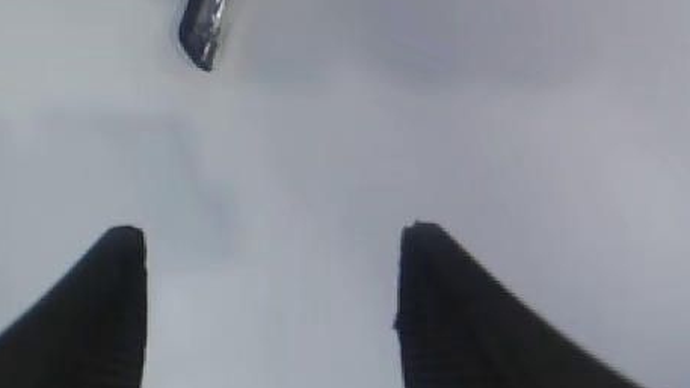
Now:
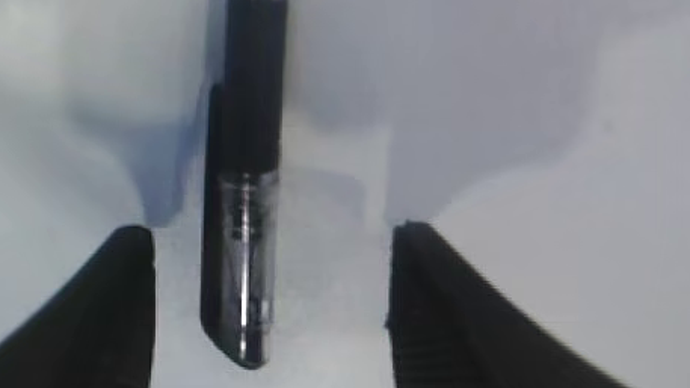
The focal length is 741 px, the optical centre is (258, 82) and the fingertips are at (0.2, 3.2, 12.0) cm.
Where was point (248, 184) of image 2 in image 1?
out of view
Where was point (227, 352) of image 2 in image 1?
[190, 54]
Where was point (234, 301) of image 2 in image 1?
[208, 17]
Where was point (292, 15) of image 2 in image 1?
out of view
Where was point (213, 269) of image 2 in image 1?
out of view
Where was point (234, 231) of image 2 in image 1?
out of view
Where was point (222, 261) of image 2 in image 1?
out of view
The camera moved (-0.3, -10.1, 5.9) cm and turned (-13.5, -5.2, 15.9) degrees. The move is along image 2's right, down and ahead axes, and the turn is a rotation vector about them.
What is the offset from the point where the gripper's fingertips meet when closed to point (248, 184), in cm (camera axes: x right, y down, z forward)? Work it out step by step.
In image 1: out of view, so can't triangulate
Estimated depth ≈ 12.8 cm
Right of the camera = (x - centre x) × depth / focal length = (248 - 258) × 12.8 / 741 = -0.2 cm
Down from the camera = (y - centre y) × depth / focal length = (184 - 82) × 12.8 / 741 = 1.8 cm
From the fingertips = (right, down, depth) - fingertips = (-0.2, 1.8, 12.8) - (0.2, 3.2, 12.0) = (-0.4, -1.4, 0.8) cm
Would the fingertips close on that exact spot? maybe
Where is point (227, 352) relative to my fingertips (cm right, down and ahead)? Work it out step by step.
In image 1: (190, 54)
Lens distortion: small
With the camera's turn undone = (190, 54) rotated by (13.5, 5.2, -15.9) degrees = (226, -112)
Shift in y = -112 - 352 = -464 px
Pixels from centre = -112 - 82 = -194 px
Depth = (focal length × move down - pixels from centre × move ahead) / shift = (741 × (-10.1) - (-194) × 5.9) / (-464) = (-7484.1 - (-1144.6)) / (-464) = -6339.5 / (-464) = 13.7 cm
Right of the camera = (x - centre x) × depth / focal length = (227 - 258) × 13.7 / 741 = -0.6 cm
Down from the camera = (y - centre y) × depth / focal length = (352 - 82) × 13.7 / 741 = 5.0 cm
From the fingertips = (right, down, depth) - fingertips = (-0.6, 5.0, 13.7) - (0.2, 3.2, 12.0) = (-0.8, 1.8, 1.7) cm
Would the fingertips close on that exact spot? no
